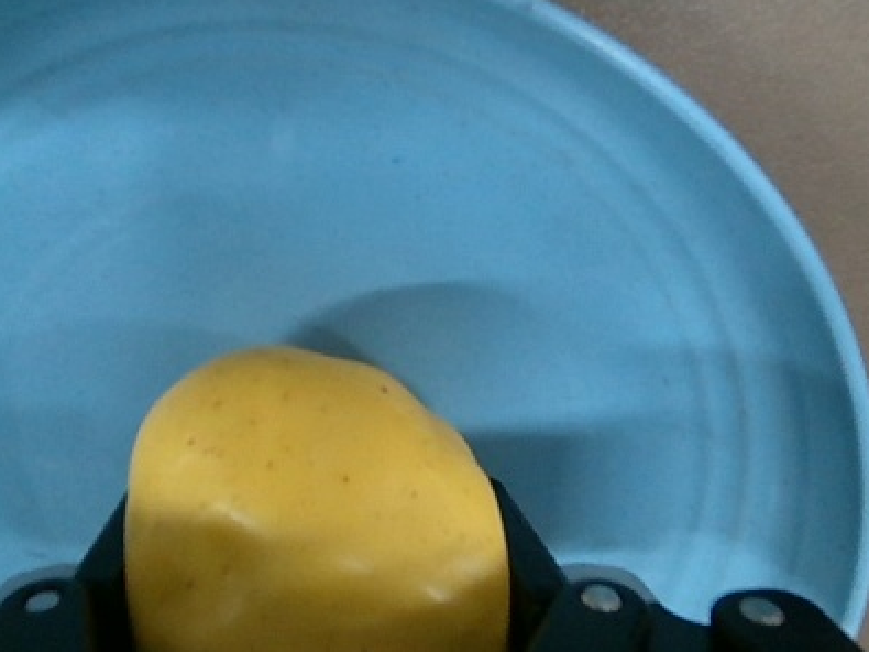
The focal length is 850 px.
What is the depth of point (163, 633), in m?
0.11
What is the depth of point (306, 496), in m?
0.12
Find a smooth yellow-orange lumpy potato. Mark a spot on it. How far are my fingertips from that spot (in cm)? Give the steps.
Where the fingertips would meet: pixel (323, 516), depth ≈ 16.4 cm
Smooth yellow-orange lumpy potato: pixel (317, 582), depth ≈ 11.0 cm
Forward = object depth - fingertip depth = 11.0 - 16.4 = -5.4 cm
Right of the fingertips ≈ 0.3 cm
Down from the fingertips ≈ -1.1 cm
Total distance = √(forward² + right² + down²) = √((-5.4)² + 0.3² + (-1.1)²) = 5.5 cm
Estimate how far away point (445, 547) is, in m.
0.12
